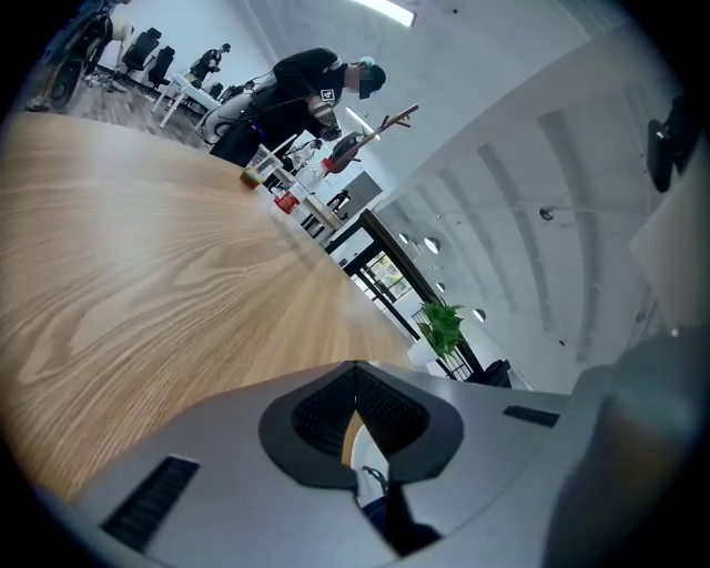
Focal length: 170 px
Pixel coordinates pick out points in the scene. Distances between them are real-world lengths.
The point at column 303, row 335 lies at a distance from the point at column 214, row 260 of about 6.1 in.
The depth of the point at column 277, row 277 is 10.6 in.
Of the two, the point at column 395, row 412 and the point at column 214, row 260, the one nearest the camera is the point at column 395, row 412.
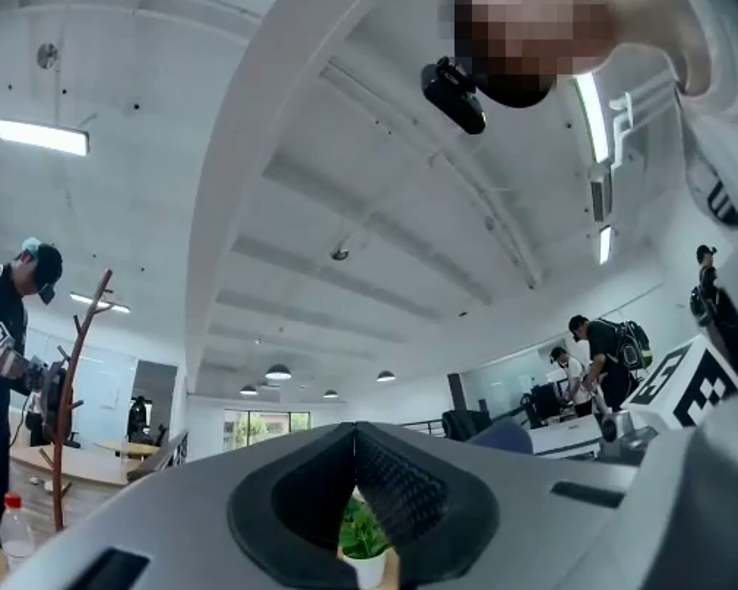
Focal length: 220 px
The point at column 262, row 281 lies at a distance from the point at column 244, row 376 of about 152.7 in.
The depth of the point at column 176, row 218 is 93.2 in.
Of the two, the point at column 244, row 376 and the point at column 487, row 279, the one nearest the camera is the point at column 487, row 279.
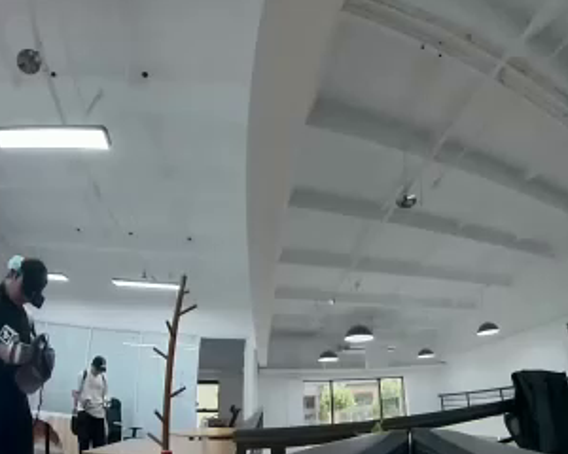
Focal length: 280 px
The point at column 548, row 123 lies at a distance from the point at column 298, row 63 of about 112.6 in.
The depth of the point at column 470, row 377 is 186.1 in.
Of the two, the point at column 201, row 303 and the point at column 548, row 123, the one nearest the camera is the point at column 548, row 123.
